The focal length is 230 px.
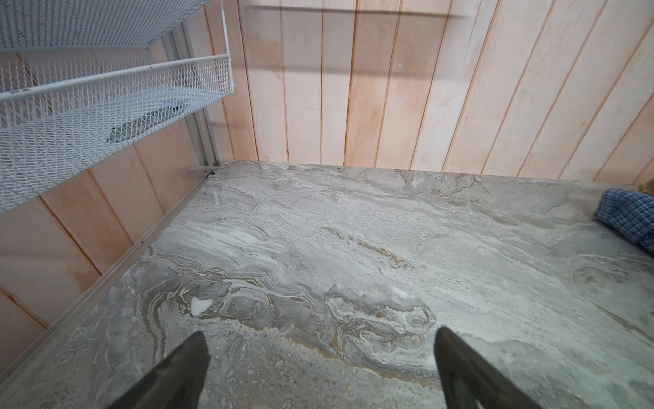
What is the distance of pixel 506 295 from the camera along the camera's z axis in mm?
238

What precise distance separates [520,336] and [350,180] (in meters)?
0.29

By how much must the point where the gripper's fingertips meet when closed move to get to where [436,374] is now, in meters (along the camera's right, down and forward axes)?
(0.093, 0.072, 0.088)

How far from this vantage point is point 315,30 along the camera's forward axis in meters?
0.38

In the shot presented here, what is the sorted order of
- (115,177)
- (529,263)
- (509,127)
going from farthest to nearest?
(509,127) > (115,177) > (529,263)

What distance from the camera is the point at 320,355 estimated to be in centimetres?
19.2

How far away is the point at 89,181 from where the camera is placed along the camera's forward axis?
283 mm

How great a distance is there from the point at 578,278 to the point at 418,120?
305 mm

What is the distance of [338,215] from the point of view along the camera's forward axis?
336 mm

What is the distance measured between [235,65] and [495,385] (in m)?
0.50

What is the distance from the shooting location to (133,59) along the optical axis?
312mm

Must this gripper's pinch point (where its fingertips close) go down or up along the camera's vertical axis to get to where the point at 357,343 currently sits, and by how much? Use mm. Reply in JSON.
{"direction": "down", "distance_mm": 58}

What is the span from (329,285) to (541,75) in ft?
1.54

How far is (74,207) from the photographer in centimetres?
27.0

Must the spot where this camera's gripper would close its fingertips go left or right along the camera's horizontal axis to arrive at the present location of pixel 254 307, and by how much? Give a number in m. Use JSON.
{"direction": "left", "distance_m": 0.064}

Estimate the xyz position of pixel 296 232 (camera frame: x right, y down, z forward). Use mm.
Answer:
(-34, 29, 306)

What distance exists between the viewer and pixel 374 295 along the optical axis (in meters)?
0.23

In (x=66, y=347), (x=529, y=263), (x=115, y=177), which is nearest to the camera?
(x=66, y=347)

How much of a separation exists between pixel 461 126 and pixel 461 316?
13.46 inches

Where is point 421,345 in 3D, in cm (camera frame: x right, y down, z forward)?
(8.7, 11.0, 19.9)

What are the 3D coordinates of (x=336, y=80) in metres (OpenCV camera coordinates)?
(0.028, -0.216, 0.410)

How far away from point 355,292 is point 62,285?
13.16 inches

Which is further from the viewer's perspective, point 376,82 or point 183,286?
point 376,82

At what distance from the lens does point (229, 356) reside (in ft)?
0.63

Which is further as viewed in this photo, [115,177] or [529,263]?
[115,177]

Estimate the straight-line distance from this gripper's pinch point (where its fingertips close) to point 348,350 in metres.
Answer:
0.12

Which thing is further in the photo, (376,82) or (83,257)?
(376,82)
